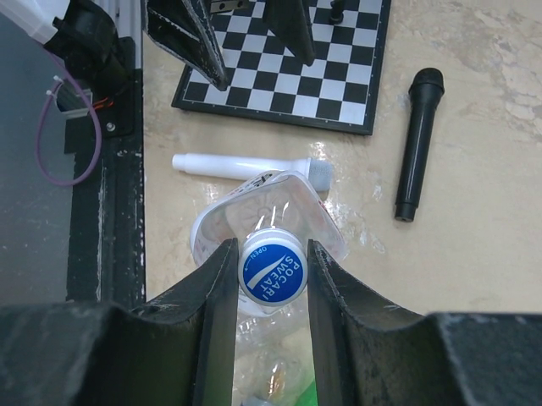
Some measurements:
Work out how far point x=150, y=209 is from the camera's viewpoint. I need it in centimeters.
49.6 cm.
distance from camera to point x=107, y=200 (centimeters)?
50.1 cm.
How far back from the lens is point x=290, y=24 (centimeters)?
29.3 cm.
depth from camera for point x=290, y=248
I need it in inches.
5.2 in.
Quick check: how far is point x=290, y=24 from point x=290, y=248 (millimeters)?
240 mm.
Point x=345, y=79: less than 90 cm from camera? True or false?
True.
